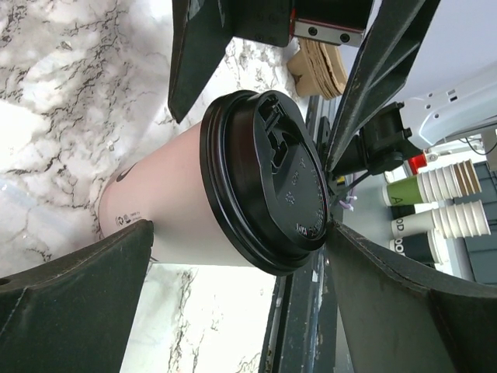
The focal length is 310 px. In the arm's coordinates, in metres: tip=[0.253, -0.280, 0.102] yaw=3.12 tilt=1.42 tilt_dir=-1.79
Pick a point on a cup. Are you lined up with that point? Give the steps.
Cup: at (231, 193)
Spot straight below the gripper: (237, 228)
Gap right in the picture ≈ -0.029 m
Gap up in the picture ≈ 0.001 m
Picture right, in the arm's axes = (cos(yaw), sin(yaw)) = (cos(3.12), sin(3.12)) = (-1.000, 0.022)
Picture up, in the arm's axes = (-sin(yaw), cos(yaw)) = (-0.022, -1.000)
Move = gap right × picture right + gap up × picture up = -0.029 × (-1.000, 0.022) + 0.001 × (-0.022, -1.000) = (0.029, -0.002) m
New position = tip + move = (0.253, -0.280) + (0.029, -0.002) = (0.282, -0.282) m
Length of the move = √(0.029² + (-0.002)²) = 0.029 m
Lined up (within 0.02 m)? 0.029 ≥ 0.02, so no
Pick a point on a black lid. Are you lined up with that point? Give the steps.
Black lid: at (265, 183)
Spot straight below the gripper: (237, 228)
Gap right in the picture ≈ -0.024 m (measured in the arm's xy plane; from this camera angle, the point appears right of the landing spot)
Gap up in the picture ≈ 0.004 m
Picture right, in the arm's axes = (cos(yaw), sin(yaw)) = (cos(3.12), sin(3.12)) = (-1.000, 0.022)
Picture up, in the arm's axes = (-sin(yaw), cos(yaw)) = (-0.022, -1.000)
Move = gap right × picture right + gap up × picture up = -0.024 × (-1.000, 0.022) + 0.004 × (-0.022, -1.000) = (0.024, -0.005) m
New position = tip + move = (0.253, -0.280) + (0.024, -0.005) = (0.277, -0.285) m
Length of the move = √(0.024² + (-0.005)²) = 0.025 m
Lined up (within 0.02 m)? 0.025 ≥ 0.02, so no
